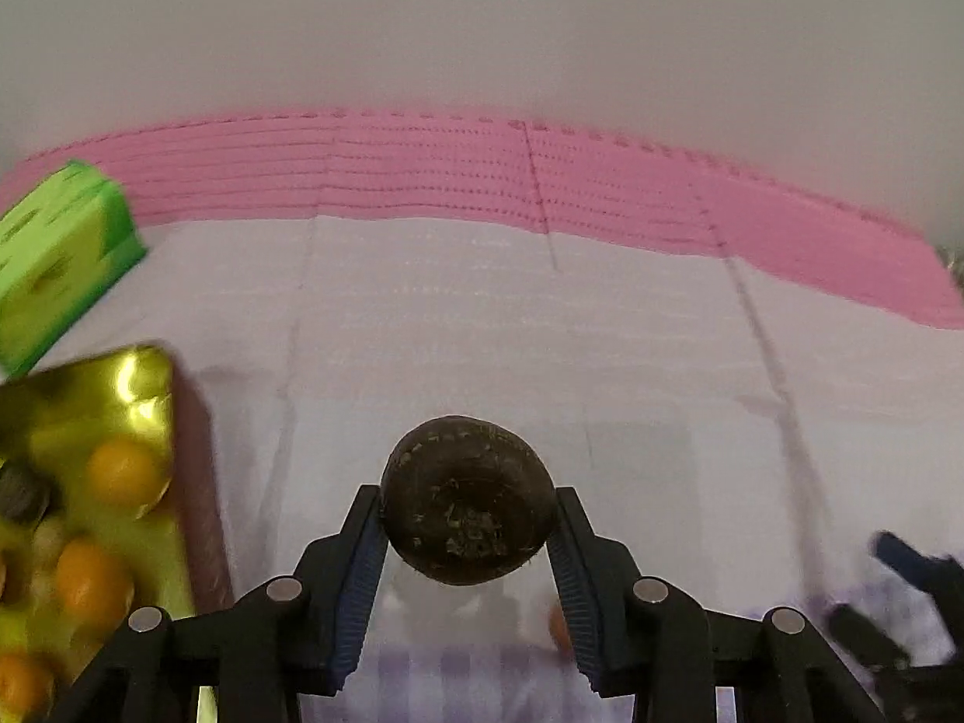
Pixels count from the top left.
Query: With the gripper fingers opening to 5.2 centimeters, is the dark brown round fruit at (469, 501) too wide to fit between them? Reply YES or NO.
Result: NO.
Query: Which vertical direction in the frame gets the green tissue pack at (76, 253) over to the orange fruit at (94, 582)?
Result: down
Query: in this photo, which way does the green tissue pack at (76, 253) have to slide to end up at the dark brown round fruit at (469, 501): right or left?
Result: right
